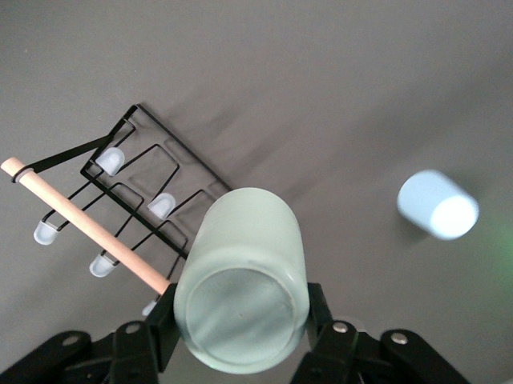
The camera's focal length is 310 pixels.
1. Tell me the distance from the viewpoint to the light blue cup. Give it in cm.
about 37.7 centimeters
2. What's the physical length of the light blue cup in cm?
about 10.2 centimeters
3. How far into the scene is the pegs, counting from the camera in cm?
about 29.4 centimeters
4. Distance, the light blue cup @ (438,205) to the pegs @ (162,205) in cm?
about 32.3 centimeters
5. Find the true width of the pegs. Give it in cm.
about 2.4 centimeters
